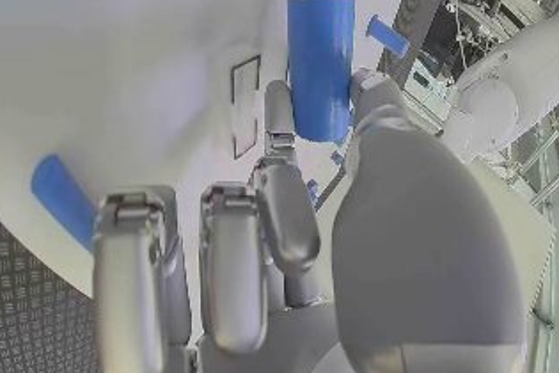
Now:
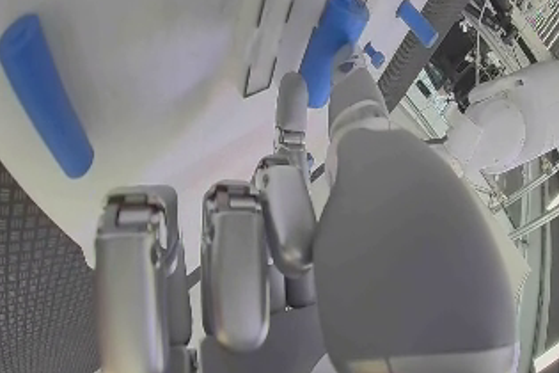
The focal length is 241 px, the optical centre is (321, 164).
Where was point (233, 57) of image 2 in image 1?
[220, 129]
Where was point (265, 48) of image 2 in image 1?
[245, 115]
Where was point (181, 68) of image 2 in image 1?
[178, 152]
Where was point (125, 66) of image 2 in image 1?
[132, 166]
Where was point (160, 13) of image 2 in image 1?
[152, 119]
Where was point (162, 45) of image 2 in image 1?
[159, 141]
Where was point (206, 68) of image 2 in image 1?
[199, 145]
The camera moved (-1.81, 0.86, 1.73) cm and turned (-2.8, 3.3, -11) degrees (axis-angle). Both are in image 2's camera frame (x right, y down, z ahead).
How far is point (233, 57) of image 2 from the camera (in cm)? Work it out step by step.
In image 1: (220, 129)
Lens distortion: too large to triangulate
Depth ≈ 11.5 cm
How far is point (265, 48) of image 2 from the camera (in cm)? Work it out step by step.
In image 1: (245, 115)
Lens distortion: too large to triangulate
Depth ≈ 11.2 cm
